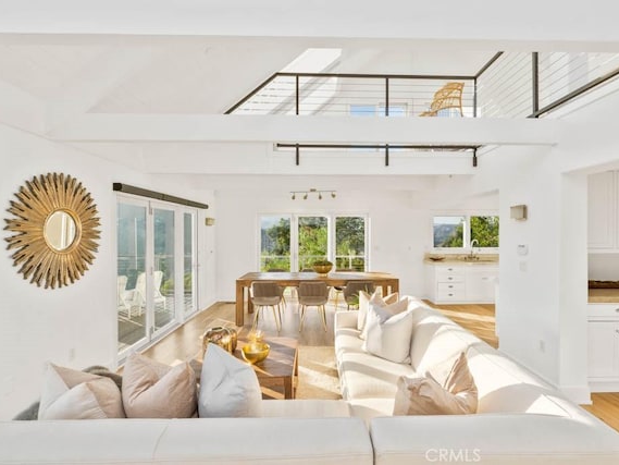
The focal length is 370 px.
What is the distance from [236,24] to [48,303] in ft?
9.38

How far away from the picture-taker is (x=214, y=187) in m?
6.41

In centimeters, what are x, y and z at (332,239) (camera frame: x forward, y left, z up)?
(795, -51, -14)

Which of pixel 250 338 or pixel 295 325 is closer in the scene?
pixel 250 338

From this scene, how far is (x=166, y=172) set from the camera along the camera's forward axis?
4789 millimetres

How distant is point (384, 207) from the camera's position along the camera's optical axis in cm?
791

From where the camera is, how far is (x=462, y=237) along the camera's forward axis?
7.85 metres

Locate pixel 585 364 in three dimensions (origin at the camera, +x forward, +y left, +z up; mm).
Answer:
(3110, -2426, -1153)

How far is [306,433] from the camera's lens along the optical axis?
53.3 inches

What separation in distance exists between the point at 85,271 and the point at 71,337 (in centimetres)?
61

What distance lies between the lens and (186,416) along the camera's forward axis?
5.58 ft

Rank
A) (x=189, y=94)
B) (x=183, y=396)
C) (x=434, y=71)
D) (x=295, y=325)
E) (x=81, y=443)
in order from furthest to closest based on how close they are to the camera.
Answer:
(x=434, y=71) → (x=295, y=325) → (x=189, y=94) → (x=183, y=396) → (x=81, y=443)

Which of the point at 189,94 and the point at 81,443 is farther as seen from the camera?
the point at 189,94

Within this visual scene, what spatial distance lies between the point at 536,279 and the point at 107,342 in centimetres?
446

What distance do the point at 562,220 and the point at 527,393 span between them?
6.75 feet

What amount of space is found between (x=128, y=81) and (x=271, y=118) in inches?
65.7

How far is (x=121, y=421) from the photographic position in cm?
144

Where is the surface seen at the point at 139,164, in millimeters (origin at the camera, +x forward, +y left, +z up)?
(4660, 2104, 842)

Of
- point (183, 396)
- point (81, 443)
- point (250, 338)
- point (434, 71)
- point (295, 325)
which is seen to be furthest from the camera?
point (434, 71)

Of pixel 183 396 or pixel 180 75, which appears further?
pixel 180 75

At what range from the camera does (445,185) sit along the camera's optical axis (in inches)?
239

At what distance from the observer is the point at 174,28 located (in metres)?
1.54

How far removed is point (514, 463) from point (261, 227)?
22.9 feet
